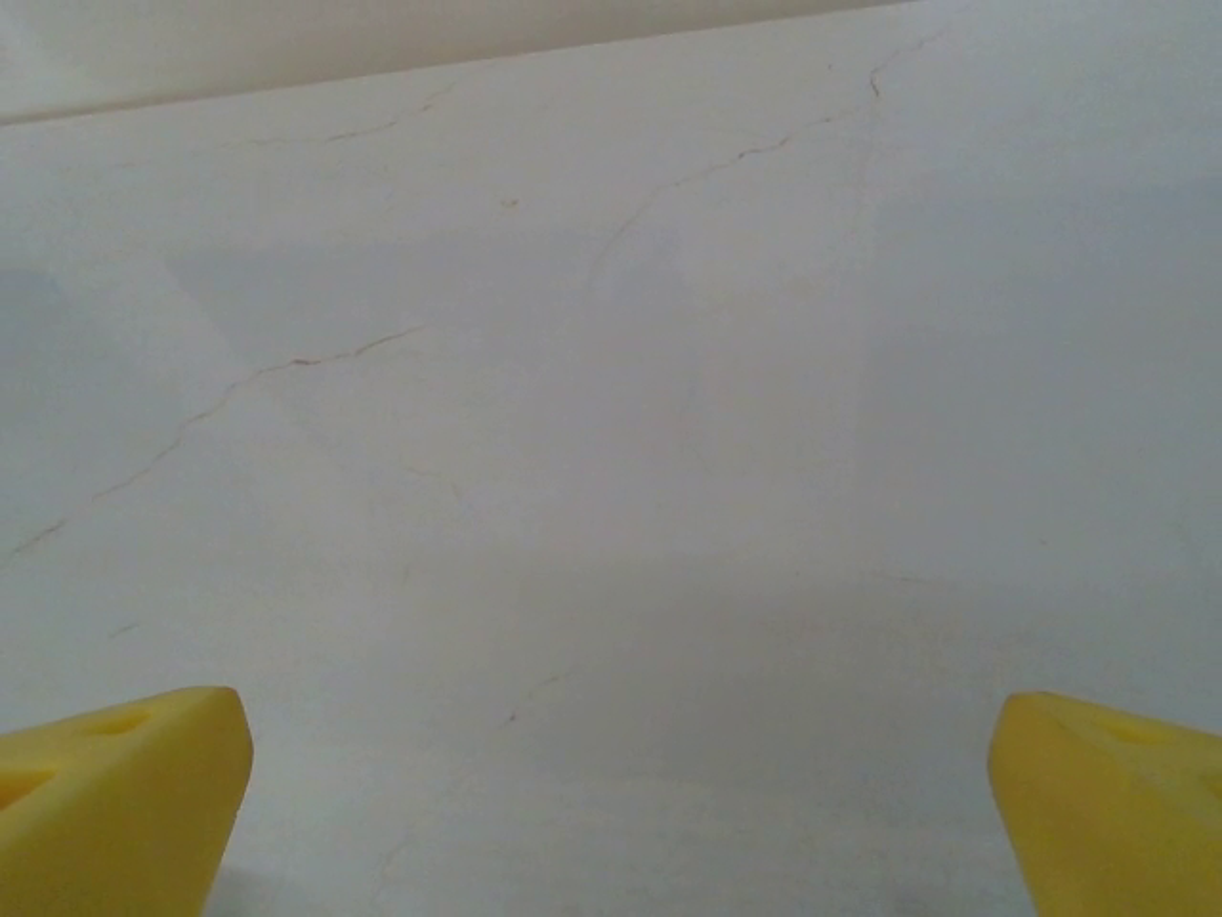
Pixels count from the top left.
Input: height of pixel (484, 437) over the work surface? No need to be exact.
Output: 0 in
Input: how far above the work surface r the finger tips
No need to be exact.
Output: 3 in
